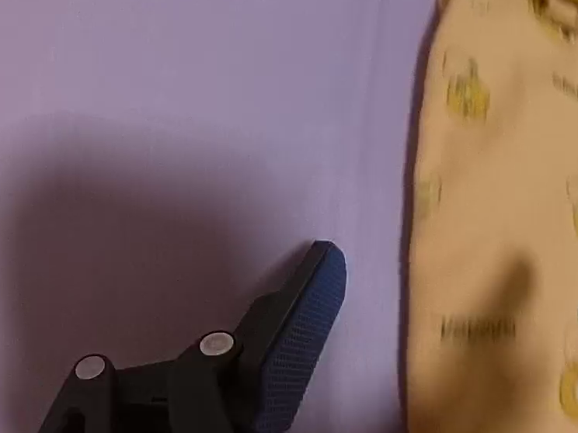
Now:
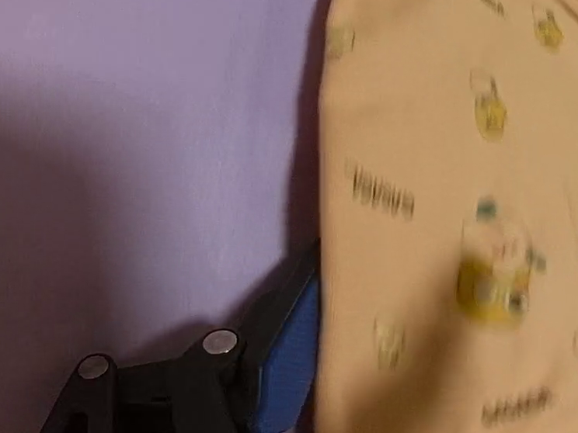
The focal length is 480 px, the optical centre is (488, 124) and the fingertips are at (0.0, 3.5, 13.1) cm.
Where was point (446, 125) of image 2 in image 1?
[544, 242]
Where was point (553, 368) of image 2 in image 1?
out of view
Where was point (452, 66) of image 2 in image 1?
[547, 179]
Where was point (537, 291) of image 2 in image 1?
out of view
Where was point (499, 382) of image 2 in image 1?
out of view
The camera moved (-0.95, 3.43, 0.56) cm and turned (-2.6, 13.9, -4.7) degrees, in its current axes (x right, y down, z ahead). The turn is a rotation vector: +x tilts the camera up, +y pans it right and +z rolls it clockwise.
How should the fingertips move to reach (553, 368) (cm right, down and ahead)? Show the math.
In image 1: out of view, so can't triangulate
Depth by eye ≈ 15.7 cm
Right of the camera ≈ 2.3 cm
Down from the camera ≈ 8.8 cm
From the fingertips = (right, down, depth) − fingertips = (2.3, 8.8, 15.7) − (0.0, 3.5, 13.1) = (2.3, 5.3, 2.6) cm
Between the fingers? no
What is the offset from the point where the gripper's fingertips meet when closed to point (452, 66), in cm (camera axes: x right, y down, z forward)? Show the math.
In image 1: (547, 179)
Lens distortion: small
Without the rotation = (547, 179) rotated by (2.6, -13.9, 4.7) degrees = (426, 157)
Shift in y = 157 − 66 = 91 px
Pixels from centre = 157 − 124 = 33 px
Depth = (focal length × move down − pixels from centre × move ahead) / shift = (480 × 3.43 − 33 × 0.56) / 91 = (1646.4 − 18.48) / 91 = 1627.92 / 91 = 17.9 cm
Right of the camera = (x − centre x) × depth / focal length = (452 − 488) × 17.9 / 480 = -1.3 cm
Down from the camera = (y − centre y) × depth / focal length = (66 − 124) × 17.9 / 480 = -2.2 cm
From the fingertips = (right, down, depth) − fingertips = (-1.3, -2.2, 17.9) − (0.0, 3.5, 13.1) = (-1.3, -5.7, 4.8) cm
Between the fingers? no
